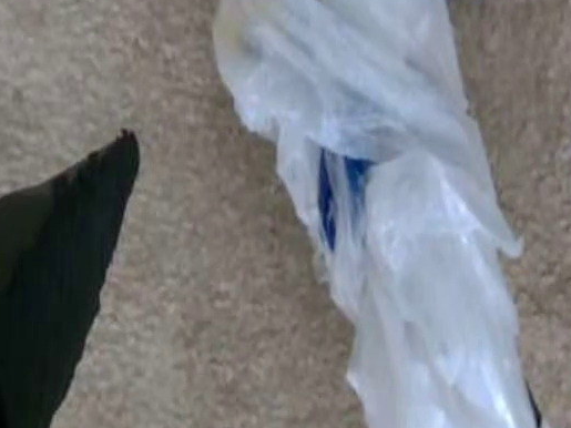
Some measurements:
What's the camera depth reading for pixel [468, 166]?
0.118 m
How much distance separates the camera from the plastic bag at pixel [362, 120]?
0.123 m
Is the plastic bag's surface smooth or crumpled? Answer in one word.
Crumpled
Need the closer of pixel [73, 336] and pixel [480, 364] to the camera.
pixel [73, 336]
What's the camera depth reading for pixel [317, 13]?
0.125 m
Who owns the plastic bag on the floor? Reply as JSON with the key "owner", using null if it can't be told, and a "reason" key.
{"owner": null, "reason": "The photo doesn't show who the bag belongs to."}
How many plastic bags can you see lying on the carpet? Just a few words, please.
Just one
